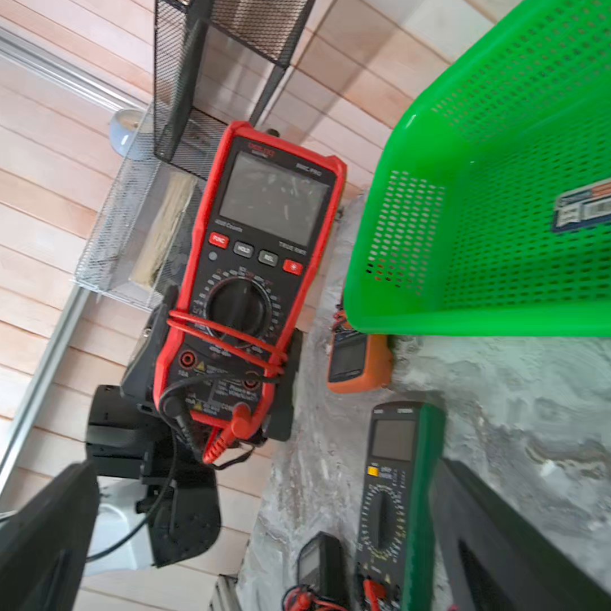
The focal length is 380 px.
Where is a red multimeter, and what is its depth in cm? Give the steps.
Pixel: (272, 195)
Edges: (184, 279), (298, 315)
Apparent size = √((298 − 184)² + (315 − 279)²) = 120 px
Actual size ≈ 6.9 cm
Depth = focal length × actual size / apparent size = 380 × 6.9 / 120 = 21.9 cm
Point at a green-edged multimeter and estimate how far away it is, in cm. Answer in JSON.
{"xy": [396, 538], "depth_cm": 33.5}
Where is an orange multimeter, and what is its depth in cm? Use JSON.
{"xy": [362, 359], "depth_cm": 45.7}
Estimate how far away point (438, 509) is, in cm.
9.6
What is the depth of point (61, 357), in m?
0.670
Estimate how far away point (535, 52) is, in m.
0.327
